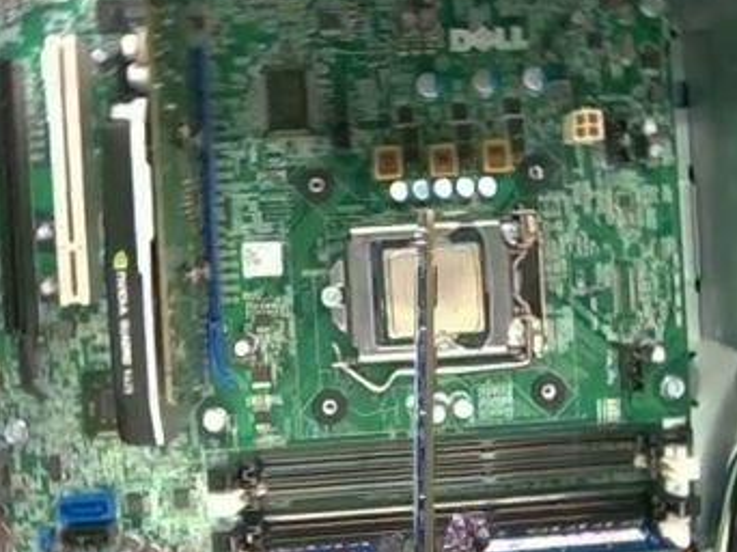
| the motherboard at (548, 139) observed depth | 0.291 meters |
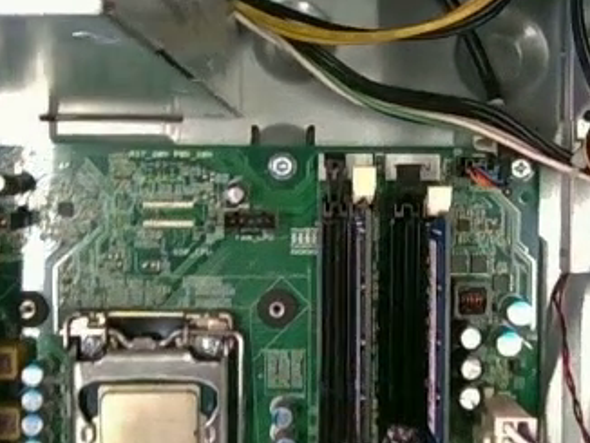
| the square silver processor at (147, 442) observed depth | 0.218 meters |
